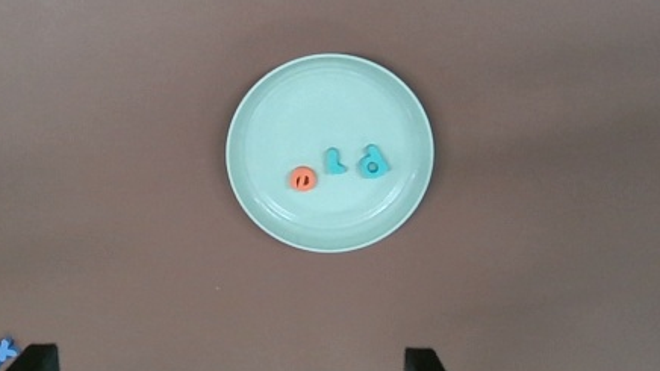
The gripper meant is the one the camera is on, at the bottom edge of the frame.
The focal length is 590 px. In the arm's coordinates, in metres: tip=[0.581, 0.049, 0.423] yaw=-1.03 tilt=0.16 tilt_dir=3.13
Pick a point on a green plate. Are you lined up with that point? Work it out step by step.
Green plate: pixel (338, 115)
Spot straight below the gripper: (296, 102)
Offset right in the picture ≈ 0.041 m
Offset up in the picture ≈ -0.013 m
Picture right, in the arm's axes = (cos(yaw), sin(yaw)) = (cos(-1.03), sin(-1.03)) = (0.515, -0.857)
Picture up, in the arm's axes = (-sin(yaw), cos(yaw)) = (0.857, 0.515)
Move = offset right × picture right + offset up × picture up = 0.041 × (0.515, -0.857) + (-0.013) × (0.857, 0.515) = (0.010, -0.042) m
New position = tip + move = (0.581, 0.049) + (0.010, -0.042) = (0.591, 0.007) m
Distance to move = √(0.010² + (-0.042)²) = 0.043 m
Lined up (within 0.02 m)? 0.043 ≥ 0.02, so no
